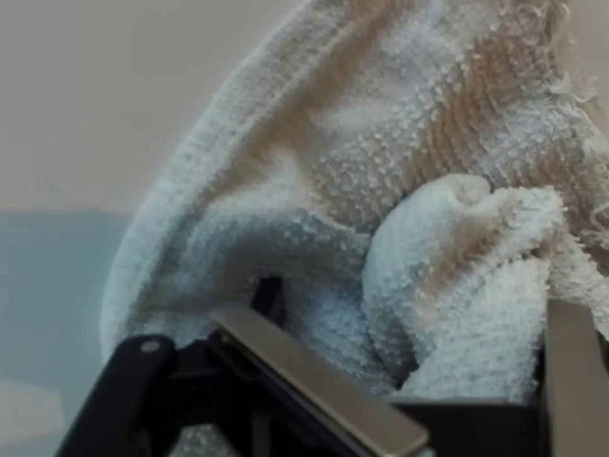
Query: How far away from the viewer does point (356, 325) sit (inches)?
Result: 5in
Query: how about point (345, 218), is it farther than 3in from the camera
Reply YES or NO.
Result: YES
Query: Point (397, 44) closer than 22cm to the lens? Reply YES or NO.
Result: YES
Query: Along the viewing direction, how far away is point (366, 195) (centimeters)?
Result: 14cm
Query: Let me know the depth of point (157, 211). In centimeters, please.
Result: 13cm
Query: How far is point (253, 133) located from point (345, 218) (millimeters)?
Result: 36mm
